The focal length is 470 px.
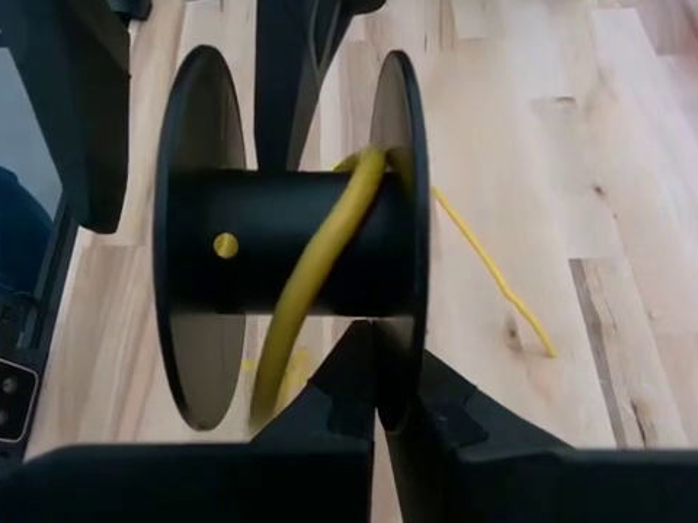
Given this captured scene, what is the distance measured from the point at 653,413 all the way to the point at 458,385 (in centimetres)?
29.4

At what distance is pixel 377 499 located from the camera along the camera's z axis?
275 millimetres

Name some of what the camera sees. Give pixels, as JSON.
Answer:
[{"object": "yellow cord", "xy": [319, 262]}]

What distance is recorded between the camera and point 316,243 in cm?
8.6

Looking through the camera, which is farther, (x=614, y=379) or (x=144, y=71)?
(x=144, y=71)

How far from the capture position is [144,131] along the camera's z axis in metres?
0.392

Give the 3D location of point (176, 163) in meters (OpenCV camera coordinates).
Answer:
(-0.031, -0.018, 0.084)

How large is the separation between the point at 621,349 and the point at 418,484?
29.8 cm

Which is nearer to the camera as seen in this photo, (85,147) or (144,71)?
(85,147)

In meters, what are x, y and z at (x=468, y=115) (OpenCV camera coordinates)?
(0.101, -0.124, 0.404)

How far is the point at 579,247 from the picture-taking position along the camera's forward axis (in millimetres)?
350

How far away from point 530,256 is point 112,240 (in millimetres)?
309

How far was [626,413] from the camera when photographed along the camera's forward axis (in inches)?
11.80

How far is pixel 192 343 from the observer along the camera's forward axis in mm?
91

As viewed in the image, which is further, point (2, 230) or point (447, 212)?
point (2, 230)

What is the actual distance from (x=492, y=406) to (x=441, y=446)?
0.45 inches

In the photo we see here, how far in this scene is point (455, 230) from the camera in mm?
355

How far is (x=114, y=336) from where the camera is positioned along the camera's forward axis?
314 millimetres
